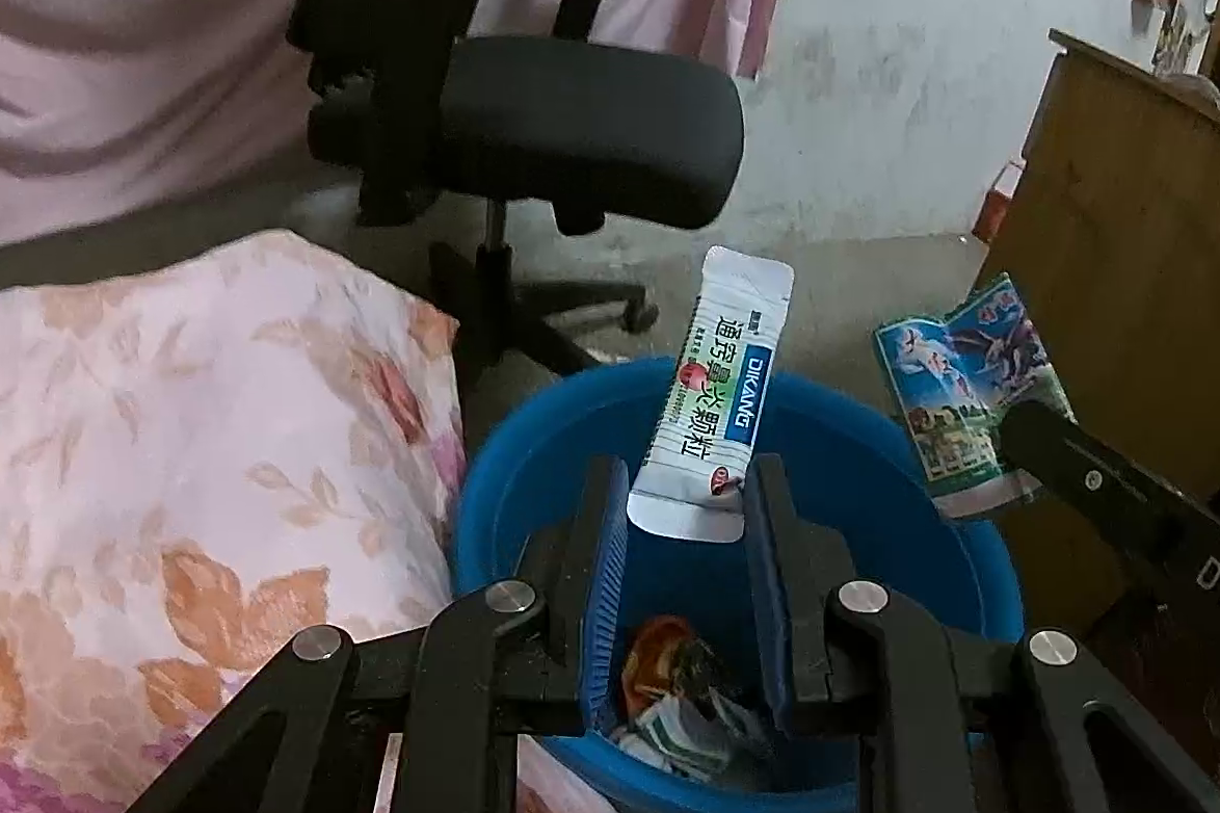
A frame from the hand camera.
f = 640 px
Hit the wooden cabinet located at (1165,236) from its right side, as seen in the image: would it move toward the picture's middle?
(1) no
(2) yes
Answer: 2
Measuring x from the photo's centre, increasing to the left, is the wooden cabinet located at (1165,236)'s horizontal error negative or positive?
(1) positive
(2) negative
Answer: 2
